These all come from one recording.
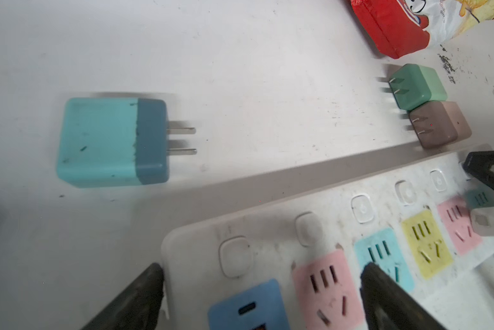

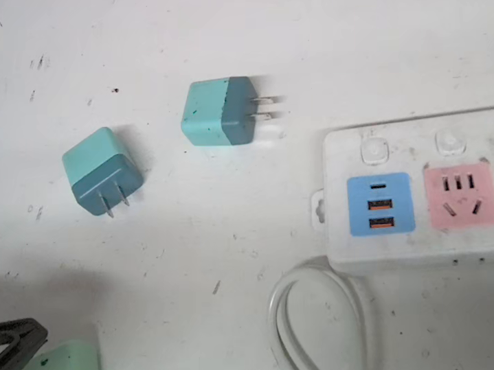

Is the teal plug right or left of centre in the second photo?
left
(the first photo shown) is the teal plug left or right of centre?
right
